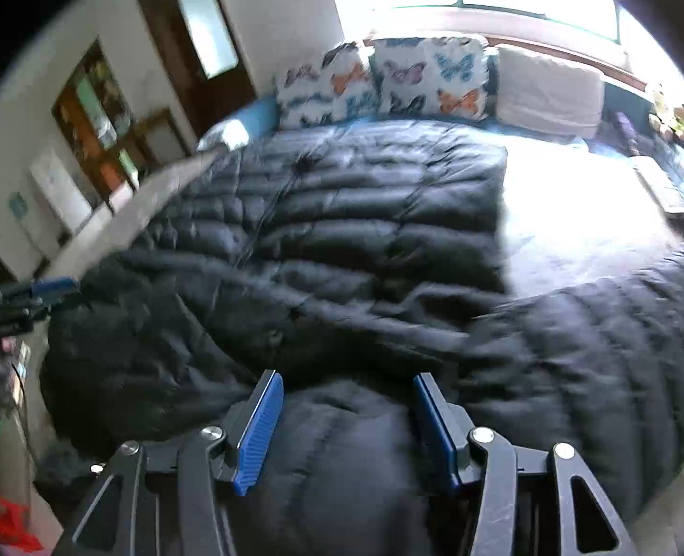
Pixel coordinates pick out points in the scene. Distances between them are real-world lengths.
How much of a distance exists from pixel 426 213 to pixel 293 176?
180mm

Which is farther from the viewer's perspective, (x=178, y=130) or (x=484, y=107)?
(x=178, y=130)

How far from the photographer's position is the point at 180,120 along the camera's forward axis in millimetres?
2262

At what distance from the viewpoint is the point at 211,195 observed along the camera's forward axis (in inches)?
13.61

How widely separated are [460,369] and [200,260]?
23.9 centimetres

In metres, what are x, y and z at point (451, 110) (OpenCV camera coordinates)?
(0.598, -0.943, 1.328)

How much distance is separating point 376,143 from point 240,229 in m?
0.197

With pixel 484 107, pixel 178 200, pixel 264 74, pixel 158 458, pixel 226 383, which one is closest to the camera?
pixel 158 458

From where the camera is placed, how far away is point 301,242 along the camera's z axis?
23.4 cm

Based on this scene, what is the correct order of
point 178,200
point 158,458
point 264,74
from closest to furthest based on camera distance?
point 158,458 < point 178,200 < point 264,74

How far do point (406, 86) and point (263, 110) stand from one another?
90.9 cm

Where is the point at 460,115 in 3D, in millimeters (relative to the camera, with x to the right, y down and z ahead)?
(649, -914, 1330)

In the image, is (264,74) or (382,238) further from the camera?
(264,74)

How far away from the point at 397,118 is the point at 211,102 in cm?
182.9

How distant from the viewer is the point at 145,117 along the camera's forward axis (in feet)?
7.181

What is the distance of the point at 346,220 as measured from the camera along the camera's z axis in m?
0.237

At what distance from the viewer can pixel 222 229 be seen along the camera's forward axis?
286 millimetres

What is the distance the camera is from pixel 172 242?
29.2 centimetres

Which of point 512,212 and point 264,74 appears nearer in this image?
point 512,212

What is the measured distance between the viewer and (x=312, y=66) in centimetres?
150.2

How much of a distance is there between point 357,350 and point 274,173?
27.5 centimetres

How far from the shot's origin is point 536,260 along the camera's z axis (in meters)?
0.217

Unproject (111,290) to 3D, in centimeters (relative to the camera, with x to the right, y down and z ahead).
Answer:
(-25.9, 0.9, 25.0)
